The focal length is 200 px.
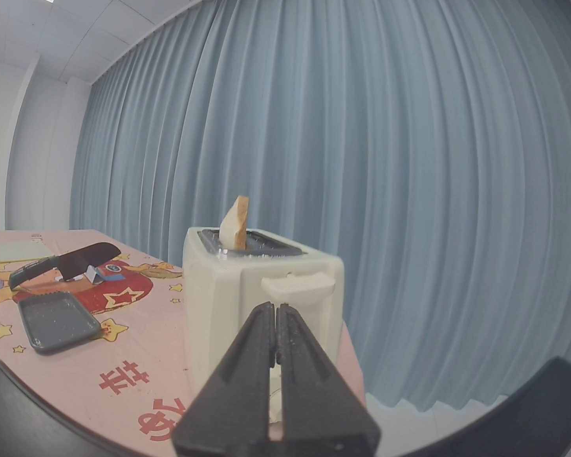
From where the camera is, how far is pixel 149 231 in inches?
52.17

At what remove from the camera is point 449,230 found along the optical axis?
0.69 m

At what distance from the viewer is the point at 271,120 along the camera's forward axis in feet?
3.05

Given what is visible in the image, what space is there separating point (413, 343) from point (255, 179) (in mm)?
1072

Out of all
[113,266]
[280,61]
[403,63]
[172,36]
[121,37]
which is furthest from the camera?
[121,37]

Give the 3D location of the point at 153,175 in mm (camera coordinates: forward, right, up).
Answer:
(1319, -992, 375)

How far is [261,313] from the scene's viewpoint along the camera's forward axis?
0.09m

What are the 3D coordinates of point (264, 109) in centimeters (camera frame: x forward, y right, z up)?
(93.5, -10.8, 60.7)

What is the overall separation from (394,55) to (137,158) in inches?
77.07

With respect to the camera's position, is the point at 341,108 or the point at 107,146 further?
the point at 107,146

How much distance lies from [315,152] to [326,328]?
0.85 metres

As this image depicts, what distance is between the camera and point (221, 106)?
107.7 centimetres

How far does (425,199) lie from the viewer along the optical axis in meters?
0.72

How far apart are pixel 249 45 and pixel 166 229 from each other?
130.7 cm

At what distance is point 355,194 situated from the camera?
826mm

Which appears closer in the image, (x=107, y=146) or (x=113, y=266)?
(x=113, y=266)

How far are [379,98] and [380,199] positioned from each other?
0.45 meters

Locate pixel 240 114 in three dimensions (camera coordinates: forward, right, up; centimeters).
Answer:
(99.4, -24.8, 62.1)

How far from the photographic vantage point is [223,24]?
1047 mm

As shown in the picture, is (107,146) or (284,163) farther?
(107,146)

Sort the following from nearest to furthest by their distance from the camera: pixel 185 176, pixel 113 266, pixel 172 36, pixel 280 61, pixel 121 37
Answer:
1. pixel 113 266
2. pixel 280 61
3. pixel 185 176
4. pixel 172 36
5. pixel 121 37

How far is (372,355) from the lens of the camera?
0.84 metres

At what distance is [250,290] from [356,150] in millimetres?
835
